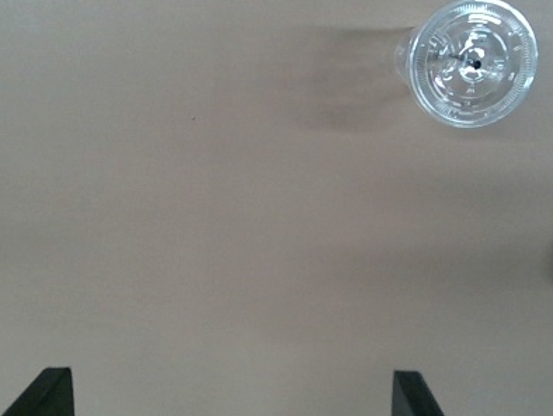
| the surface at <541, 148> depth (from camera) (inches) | 22.7 |
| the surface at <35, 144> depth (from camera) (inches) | 22.4 |
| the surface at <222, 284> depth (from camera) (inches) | 24.3 |
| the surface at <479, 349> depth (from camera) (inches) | 25.4 |
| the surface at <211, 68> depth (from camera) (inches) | 21.6 |
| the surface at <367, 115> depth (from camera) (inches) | 22.2 |
